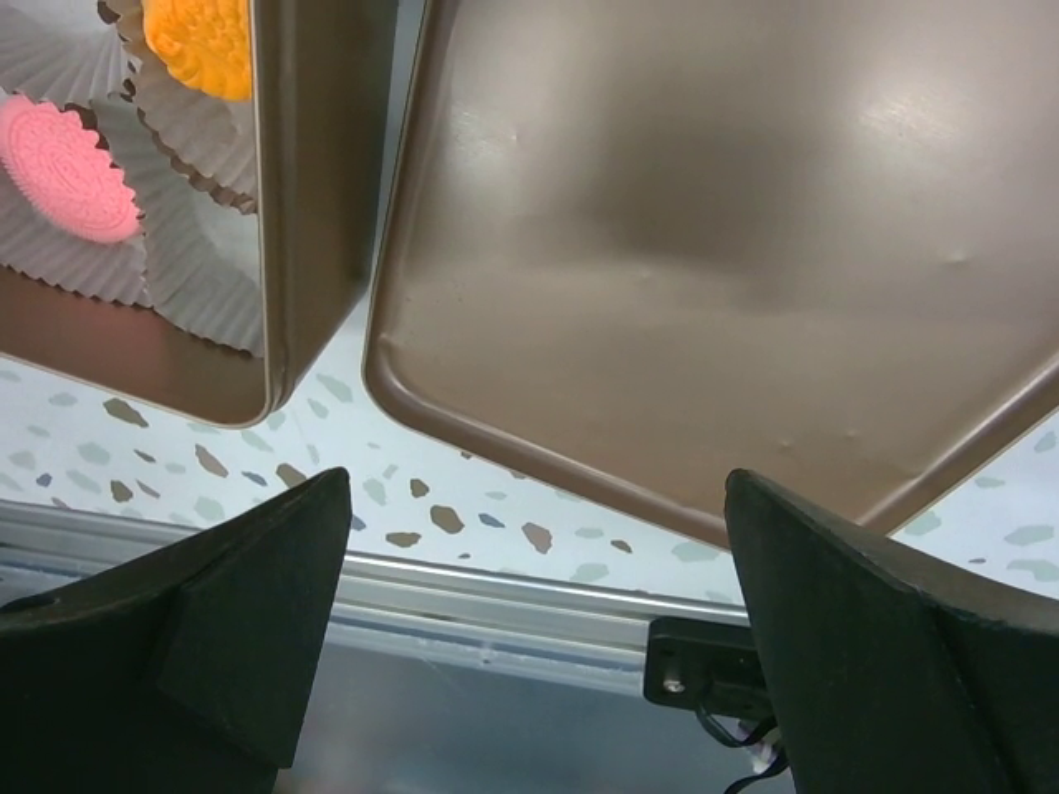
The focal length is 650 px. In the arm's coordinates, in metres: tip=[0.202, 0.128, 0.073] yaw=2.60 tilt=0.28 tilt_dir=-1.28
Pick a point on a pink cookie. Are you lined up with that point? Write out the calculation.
Pink cookie: pixel (53, 157)
Going straight down, the gripper lands at: (585, 326)
Offset right in the image ≈ -0.157 m
Offset up in the image ≈ 0.046 m
Image right, in the arm's axes = (cos(yaw), sin(yaw)) = (cos(2.60), sin(2.60)) = (-0.857, 0.516)
Image up, in the arm's axes = (-sin(yaw), cos(yaw)) = (-0.516, -0.857)
Move = offset right × image right + offset up × image up = -0.157 × (-0.857, 0.516) + 0.046 × (-0.516, -0.857) = (0.111, -0.120) m
Target = tip + move = (0.202, 0.128) + (0.111, -0.120) = (0.313, 0.008) m
Length of the move = √(0.111² + (-0.120)²) = 0.163 m
Lined up (within 0.02 m)? 0.163 ≥ 0.02, so no
